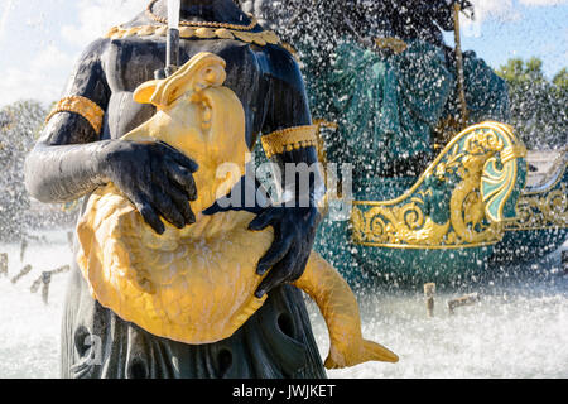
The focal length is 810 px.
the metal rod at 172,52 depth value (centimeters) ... 207
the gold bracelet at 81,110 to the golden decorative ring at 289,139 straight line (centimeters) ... 61
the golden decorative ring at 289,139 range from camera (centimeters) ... 245
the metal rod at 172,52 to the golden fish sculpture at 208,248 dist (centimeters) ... 51
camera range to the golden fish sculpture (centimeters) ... 206
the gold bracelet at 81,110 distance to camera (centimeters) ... 228
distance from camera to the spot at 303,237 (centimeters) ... 222
